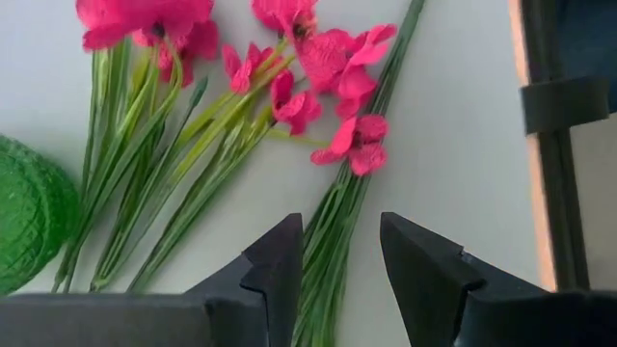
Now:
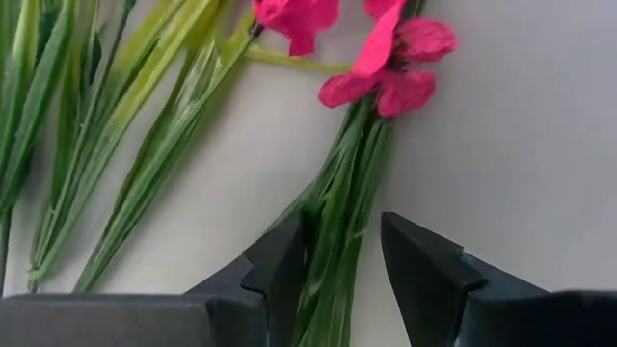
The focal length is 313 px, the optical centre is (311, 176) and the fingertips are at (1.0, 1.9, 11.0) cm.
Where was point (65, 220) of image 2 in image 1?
[130, 240]
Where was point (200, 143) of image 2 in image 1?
[227, 189]
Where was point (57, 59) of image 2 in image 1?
[146, 137]
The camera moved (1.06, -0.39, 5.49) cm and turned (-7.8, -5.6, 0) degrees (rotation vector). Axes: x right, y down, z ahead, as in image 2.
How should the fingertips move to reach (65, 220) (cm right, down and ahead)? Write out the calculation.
In image 1: (130, 240)
Lens distortion: small
With the camera's turn undone = (130, 240) rotated by (7.8, 5.6, 0) degrees = (171, 195)
Parallax in x = 171 − 65 = 106 px
Pixels from centre = 171 − 311 = -140 px
Depth = (focal length × move right − pixels from centre × move ahead) ÷ parallax = (313 × 1.06 − (-140) × 5.49) ÷ 106 = (331.78 − (-768.6)) ÷ 106 = 1100.38 ÷ 106 = 10.4 cm
Right of the camera = (x − centre x) × depth ÷ focal length = (65 − 311) × 10.4 ÷ 313 = -8.2 cm
Down from the camera = (y − centre y) × depth ÷ focal length = (220 − 176) × 10.4 ÷ 313 = 1.5 cm
From the fingertips = (right, down, depth) − fingertips = (-8.2, 1.5, 10.4) − (1.0, 1.9, 11.0) = (-9.2, -0.4, -0.6) cm
If I closed now, would that point be between the fingertips? no
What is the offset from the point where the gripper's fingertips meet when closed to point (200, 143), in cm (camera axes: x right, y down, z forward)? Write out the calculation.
In image 1: (227, 189)
Lens distortion: small
With the camera's turn undone = (227, 189) rotated by (7.8, 5.6, 0) degrees = (259, 146)
Parallax in x = 259 − 200 = 59 px
Pixels from centre = 259 − 311 = -52 px
Depth = (focal length × move right − pixels from centre × move ahead) ÷ parallax = (313 × 1.06 − (-52) × 5.49) ÷ 59 = (331.78 − (-285.48)) ÷ 59 = 617.26 ÷ 59 = 10.5 cm
Right of the camera = (x − centre x) × depth ÷ focal length = (200 − 311) × 10.5 ÷ 313 = -3.7 cm
Down from the camera = (y − centre y) × depth ÷ focal length = (143 − 176) × 10.5 ÷ 313 = -1.1 cm
From the fingertips = (right, down, depth) − fingertips = (-3.7, -1.1, 10.5) − (1.0, 1.9, 11.0) = (-4.7, -3.0, -0.5) cm
If I closed now, would that point be between the fingertips? no
